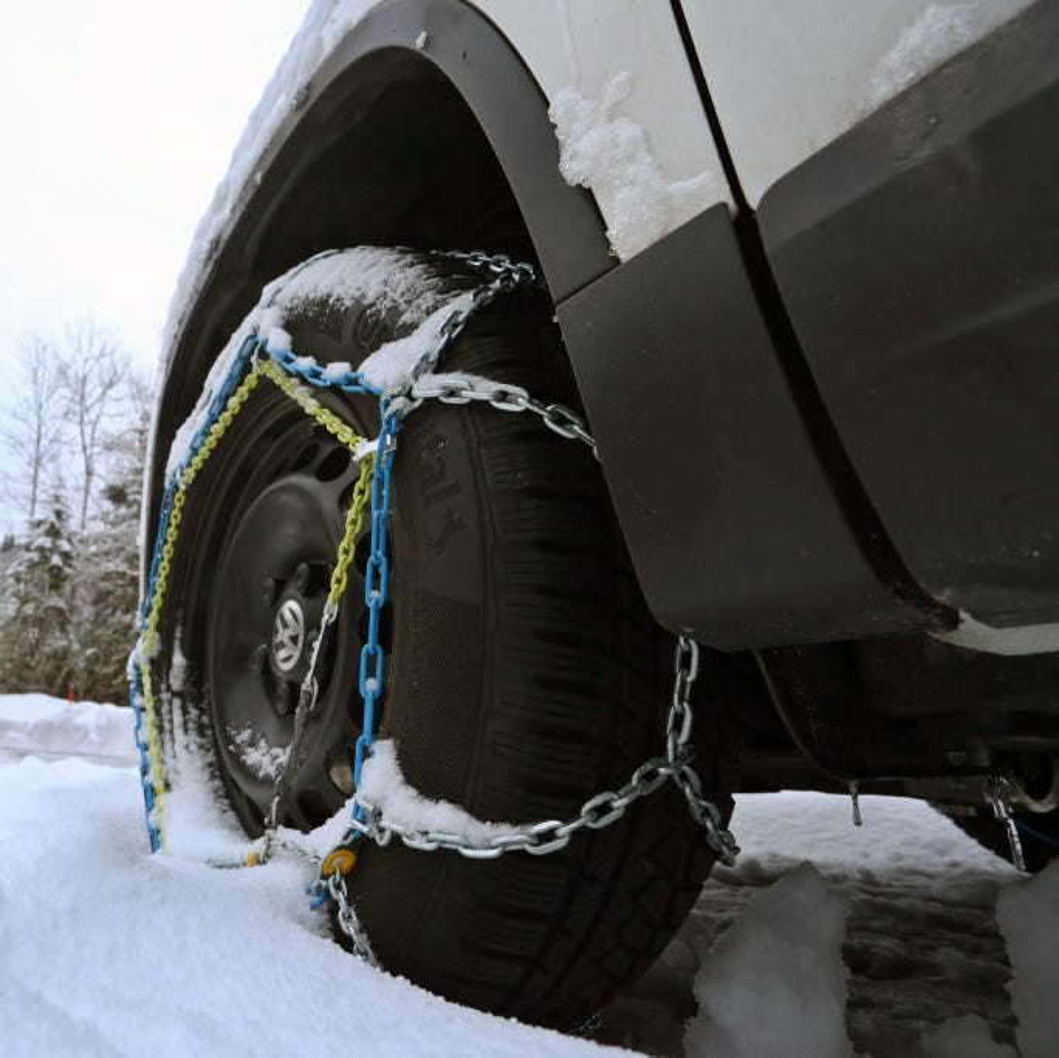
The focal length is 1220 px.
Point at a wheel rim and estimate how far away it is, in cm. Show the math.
Position in the image: (277, 611)
Edges: (271, 394), (290, 824)
Size in pixels = √((290 - 271)² + (824 - 394)²) = 430 px
Real size ≈ 44.5 cm
Depth = focal length × real size / size in pixels = 1220 × 44.5 / 430 = 126.3 cm
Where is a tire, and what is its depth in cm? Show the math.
Position in the image: (462, 668)
Edges: (301, 309), (604, 1003)
Size in pixels = √((604 - 301)² + (1003 - 309)²) = 757 px
Real size ≈ 59.9 cm
Depth = focal length × real size / size in pixels = 1220 × 59.9 / 757 = 96.5 cm
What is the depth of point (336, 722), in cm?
110.4
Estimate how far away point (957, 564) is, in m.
0.71
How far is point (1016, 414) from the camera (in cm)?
67.6
